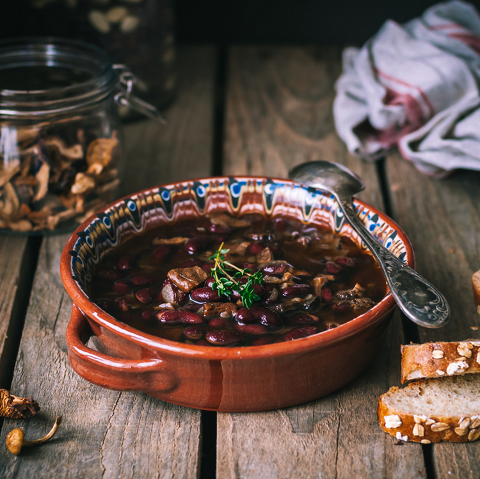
**Question:** Quick check: the terracotta baking dish wider than 0.3 m?
**Answer:** No.

**Question:** real length of the red kidney bean at x=179, y=317?
**Answer:** Approx. 0.023 m.

**Question:** Of the metal clasp on jar and the thyme sprig, which lies nearer to the camera?
**Answer:** The thyme sprig.

**Question:** Measure the straight-line distance from the thyme sprig at x=233, y=278 to the red kidney bean at x=179, y=317.
**Answer:** Approx. 0.037 m.

